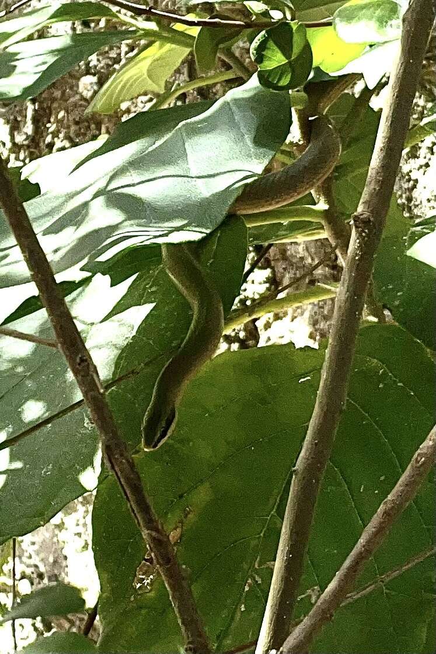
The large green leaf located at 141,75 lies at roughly 68.3 cm from the camera.
